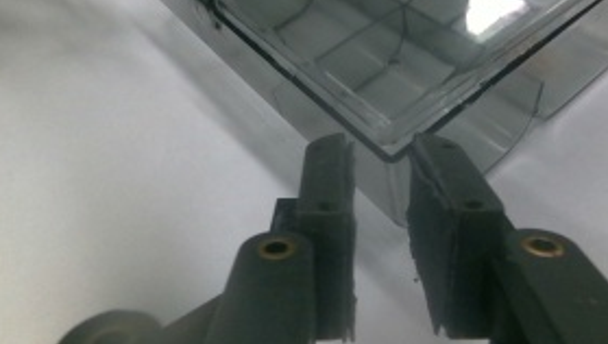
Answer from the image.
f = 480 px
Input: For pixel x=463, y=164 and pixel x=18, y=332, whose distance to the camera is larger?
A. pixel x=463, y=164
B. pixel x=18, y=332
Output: B. pixel x=18, y=332
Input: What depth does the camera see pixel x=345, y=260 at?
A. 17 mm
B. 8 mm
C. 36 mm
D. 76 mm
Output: D. 76 mm
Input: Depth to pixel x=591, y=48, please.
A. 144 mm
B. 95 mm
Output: A. 144 mm
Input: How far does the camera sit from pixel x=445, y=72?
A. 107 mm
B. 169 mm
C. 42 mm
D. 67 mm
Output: B. 169 mm
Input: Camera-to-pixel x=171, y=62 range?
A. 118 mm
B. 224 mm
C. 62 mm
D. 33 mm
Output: B. 224 mm
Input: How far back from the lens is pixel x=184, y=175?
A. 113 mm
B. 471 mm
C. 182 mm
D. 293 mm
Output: C. 182 mm
